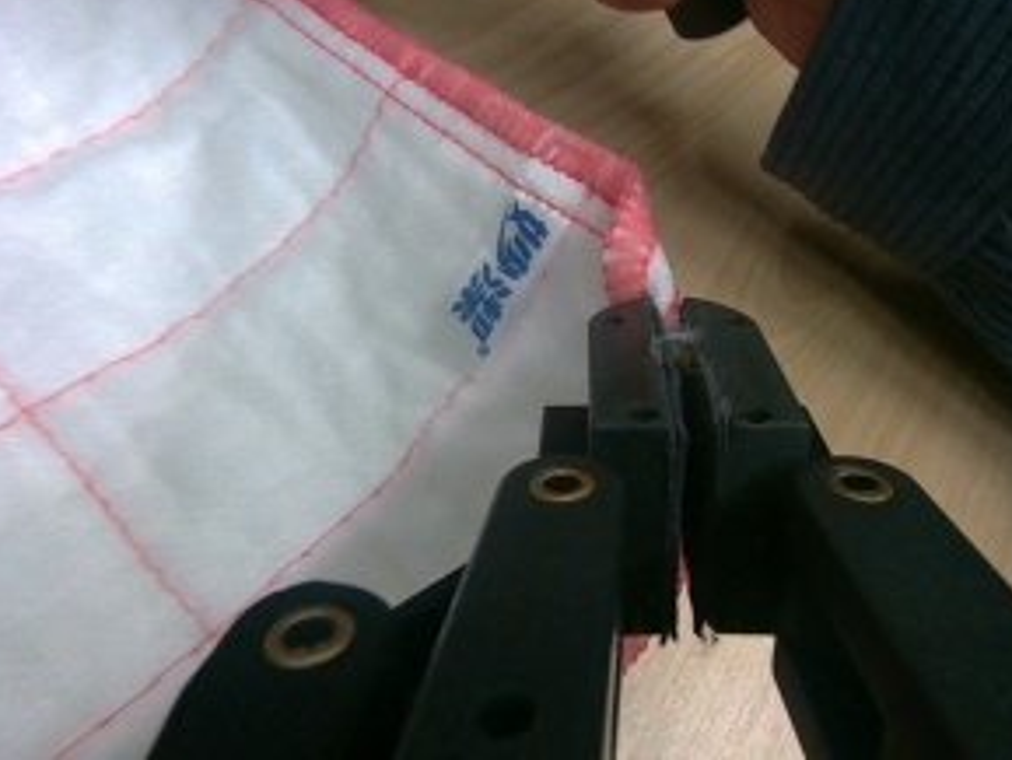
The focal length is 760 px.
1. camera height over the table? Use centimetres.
The camera is 14 centimetres above the table.
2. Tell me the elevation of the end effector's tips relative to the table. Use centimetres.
The tool tip's height over the table is 4 centimetres.
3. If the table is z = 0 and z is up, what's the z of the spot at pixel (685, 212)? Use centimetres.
Measured up from the table, the spot at pixel (685, 212) is at 0 centimetres.
